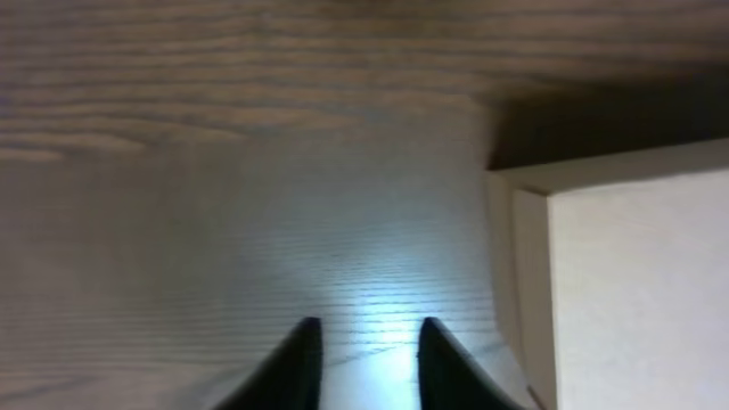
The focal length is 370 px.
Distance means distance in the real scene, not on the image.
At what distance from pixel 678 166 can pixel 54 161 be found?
15.77 inches

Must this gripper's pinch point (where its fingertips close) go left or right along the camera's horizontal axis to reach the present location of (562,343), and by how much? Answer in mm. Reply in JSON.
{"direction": "right", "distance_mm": 95}

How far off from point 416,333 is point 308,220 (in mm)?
127

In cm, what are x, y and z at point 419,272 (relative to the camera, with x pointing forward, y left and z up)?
(29.0, -4.1, -5.3)

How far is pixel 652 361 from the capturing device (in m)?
0.172

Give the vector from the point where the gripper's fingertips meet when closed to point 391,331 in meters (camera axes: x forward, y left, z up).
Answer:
(0.205, -0.021, -0.069)

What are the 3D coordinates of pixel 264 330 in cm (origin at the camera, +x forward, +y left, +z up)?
(29.9, 8.3, -10.1)

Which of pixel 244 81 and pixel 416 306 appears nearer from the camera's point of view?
pixel 244 81

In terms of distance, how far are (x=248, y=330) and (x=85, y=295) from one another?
132 mm

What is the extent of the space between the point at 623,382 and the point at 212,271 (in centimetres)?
27.0

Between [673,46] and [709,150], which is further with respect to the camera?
[673,46]

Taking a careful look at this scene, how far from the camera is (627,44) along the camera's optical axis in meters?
0.259

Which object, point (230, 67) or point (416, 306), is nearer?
point (230, 67)

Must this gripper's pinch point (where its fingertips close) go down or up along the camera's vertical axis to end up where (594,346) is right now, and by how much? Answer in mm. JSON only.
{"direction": "down", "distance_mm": 33}

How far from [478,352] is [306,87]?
0.249 m

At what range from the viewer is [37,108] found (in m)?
0.263

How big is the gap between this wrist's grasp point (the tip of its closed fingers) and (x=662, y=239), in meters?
0.163

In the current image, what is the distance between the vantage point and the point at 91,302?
29.3 centimetres

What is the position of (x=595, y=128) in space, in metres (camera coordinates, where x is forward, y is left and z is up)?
(0.270, -0.168, 0.057)

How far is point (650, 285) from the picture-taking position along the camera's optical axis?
0.570 ft

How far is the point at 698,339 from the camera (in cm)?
17.2

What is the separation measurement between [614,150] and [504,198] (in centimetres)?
10.4

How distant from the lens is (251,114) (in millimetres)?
266

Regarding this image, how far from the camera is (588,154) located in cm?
27.4

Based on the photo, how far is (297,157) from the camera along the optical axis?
0.893ft
